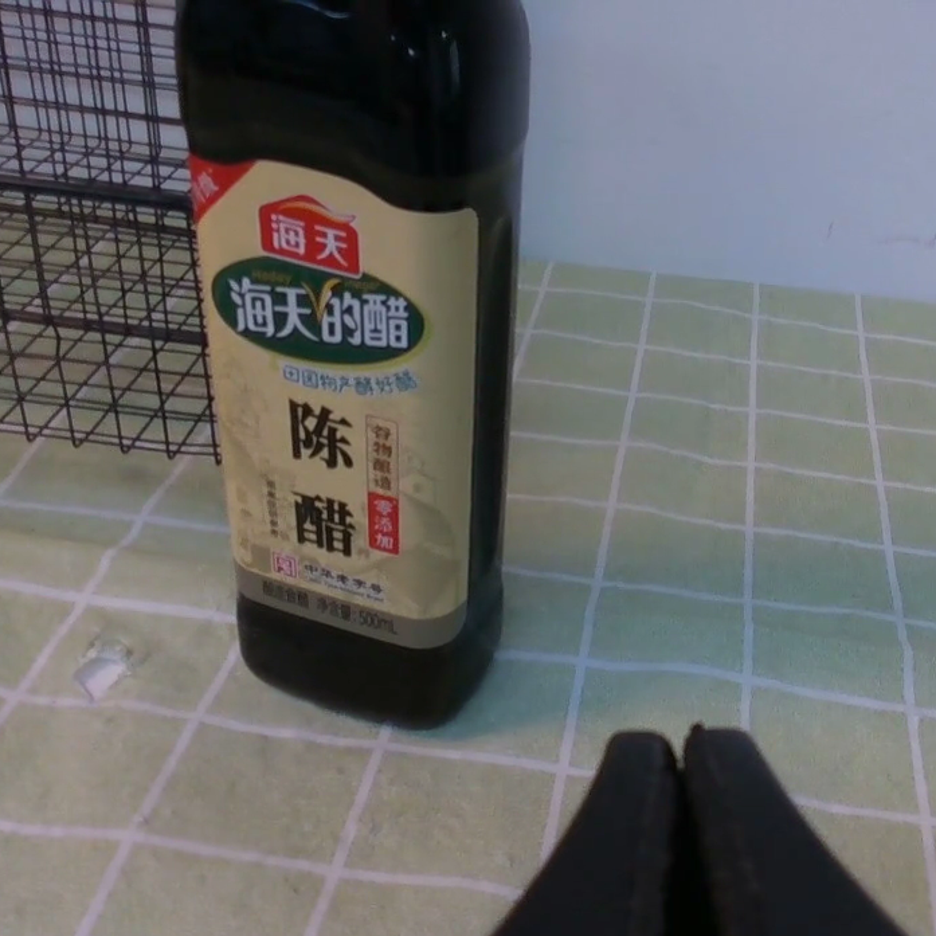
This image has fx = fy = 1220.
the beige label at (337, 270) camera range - 26 cm
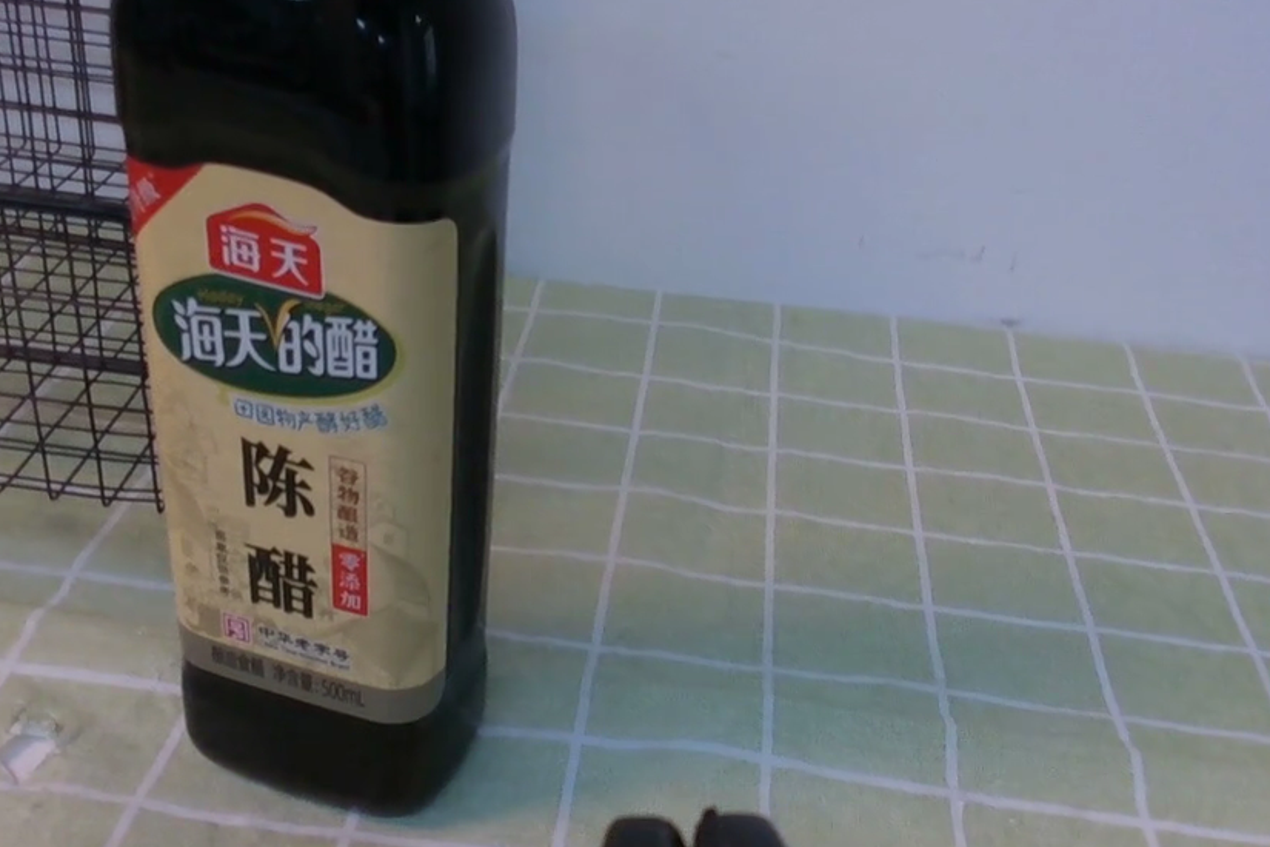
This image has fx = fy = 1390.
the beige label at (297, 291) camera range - 26 cm
